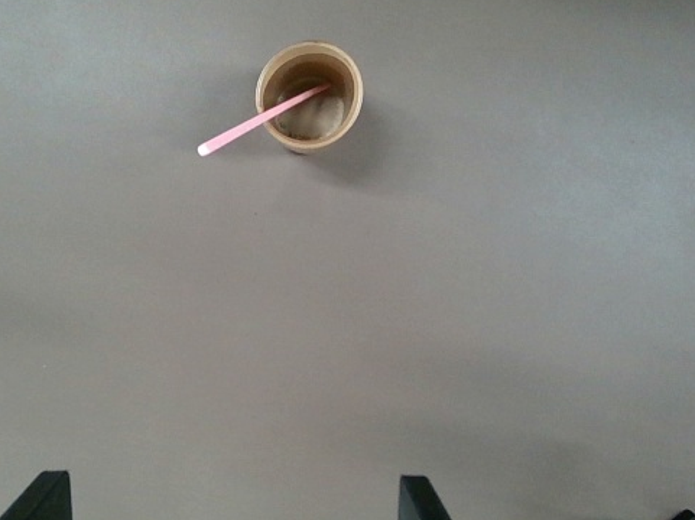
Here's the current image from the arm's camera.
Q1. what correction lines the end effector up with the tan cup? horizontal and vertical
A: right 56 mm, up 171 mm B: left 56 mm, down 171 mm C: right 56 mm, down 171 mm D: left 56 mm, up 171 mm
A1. A

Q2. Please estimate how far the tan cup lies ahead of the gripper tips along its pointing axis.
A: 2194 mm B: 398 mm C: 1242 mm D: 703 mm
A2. B

